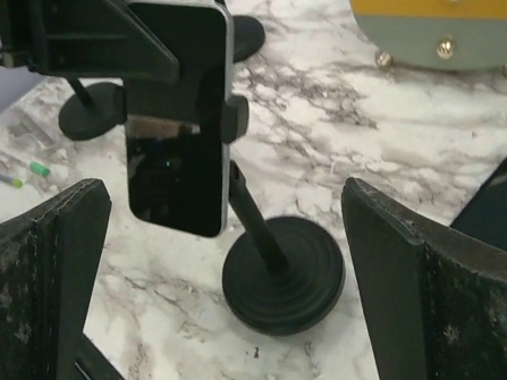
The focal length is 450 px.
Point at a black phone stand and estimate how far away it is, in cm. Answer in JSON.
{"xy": [282, 279], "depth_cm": 38.6}
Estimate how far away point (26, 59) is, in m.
0.260
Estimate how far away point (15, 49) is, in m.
0.257
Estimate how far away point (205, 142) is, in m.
0.267
